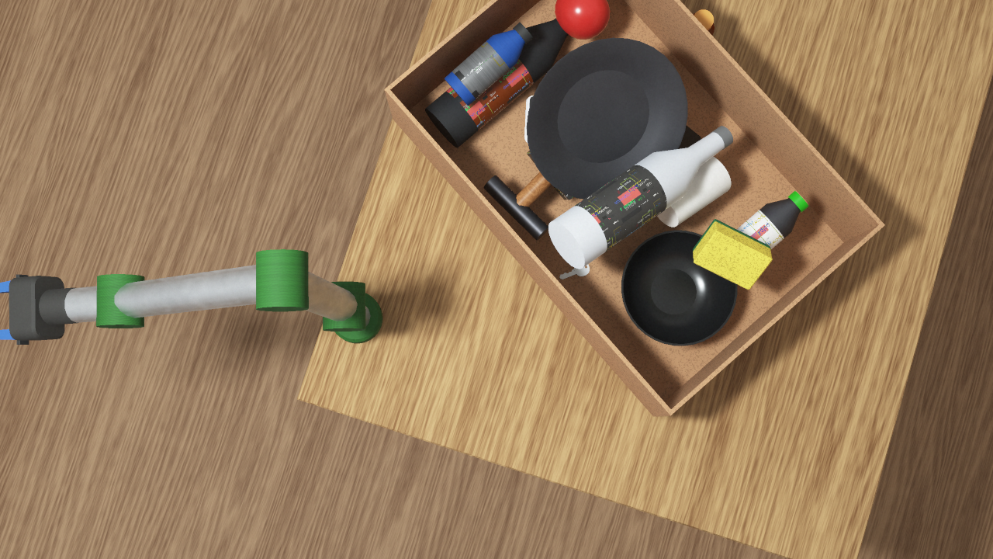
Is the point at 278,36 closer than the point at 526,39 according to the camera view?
No

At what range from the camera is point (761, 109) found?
1754 mm

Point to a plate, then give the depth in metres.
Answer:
(604, 113), 1.717 metres

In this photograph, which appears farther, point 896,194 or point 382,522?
point 382,522

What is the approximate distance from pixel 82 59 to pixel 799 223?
1709 mm

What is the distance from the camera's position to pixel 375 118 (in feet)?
9.032

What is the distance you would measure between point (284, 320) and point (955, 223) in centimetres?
151.0

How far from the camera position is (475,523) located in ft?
8.692

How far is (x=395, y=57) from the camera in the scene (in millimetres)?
2770

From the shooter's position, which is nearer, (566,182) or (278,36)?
(566,182)

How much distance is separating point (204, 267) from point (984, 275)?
1734mm

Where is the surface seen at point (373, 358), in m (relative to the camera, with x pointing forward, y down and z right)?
(1.836, 0.118, -0.184)

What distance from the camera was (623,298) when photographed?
179.0 centimetres

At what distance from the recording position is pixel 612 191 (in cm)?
166.2

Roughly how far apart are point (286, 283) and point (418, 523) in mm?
1418

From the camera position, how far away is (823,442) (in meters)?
1.829

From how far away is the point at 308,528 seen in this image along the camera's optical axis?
2.644 metres

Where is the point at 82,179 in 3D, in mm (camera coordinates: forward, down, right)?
(2729, -222, -923)
